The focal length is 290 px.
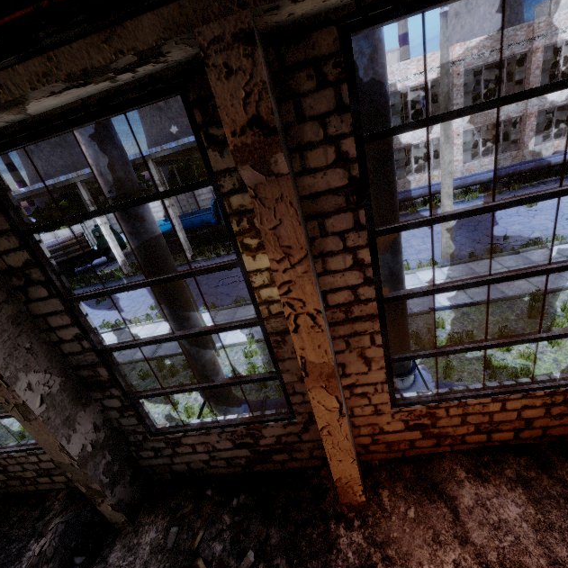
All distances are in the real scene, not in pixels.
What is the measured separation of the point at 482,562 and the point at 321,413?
9.62ft

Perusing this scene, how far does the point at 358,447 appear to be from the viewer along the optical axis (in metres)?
5.27

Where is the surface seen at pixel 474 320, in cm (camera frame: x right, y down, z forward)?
(583, 110, 881)

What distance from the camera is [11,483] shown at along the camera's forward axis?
6.62m

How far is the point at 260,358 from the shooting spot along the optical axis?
384 inches

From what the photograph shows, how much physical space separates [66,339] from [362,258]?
4734 millimetres

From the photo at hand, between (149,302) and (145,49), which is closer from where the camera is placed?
(145,49)

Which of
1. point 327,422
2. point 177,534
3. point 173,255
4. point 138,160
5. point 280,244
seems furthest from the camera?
point 173,255

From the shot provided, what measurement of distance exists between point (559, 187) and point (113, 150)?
19.3 ft

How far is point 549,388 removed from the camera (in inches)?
174

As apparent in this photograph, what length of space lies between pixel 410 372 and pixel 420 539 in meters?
2.53

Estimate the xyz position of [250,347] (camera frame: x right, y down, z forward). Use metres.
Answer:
(-1.13, 2.16, 9.74)

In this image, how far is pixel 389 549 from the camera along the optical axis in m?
4.23

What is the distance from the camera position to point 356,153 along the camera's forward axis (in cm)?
317

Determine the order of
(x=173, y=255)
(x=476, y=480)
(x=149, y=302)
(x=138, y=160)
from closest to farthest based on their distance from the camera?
1. (x=476, y=480)
2. (x=149, y=302)
3. (x=138, y=160)
4. (x=173, y=255)

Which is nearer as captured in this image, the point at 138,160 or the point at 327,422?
the point at 327,422

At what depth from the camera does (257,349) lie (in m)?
10.2

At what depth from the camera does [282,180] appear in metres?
2.56

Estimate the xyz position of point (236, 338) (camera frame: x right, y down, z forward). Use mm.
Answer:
(-1864, 2143, 11227)

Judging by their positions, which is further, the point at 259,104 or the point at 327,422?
the point at 327,422

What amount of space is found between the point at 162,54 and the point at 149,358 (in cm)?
1111

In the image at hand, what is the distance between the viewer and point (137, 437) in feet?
18.3

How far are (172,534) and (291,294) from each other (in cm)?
524
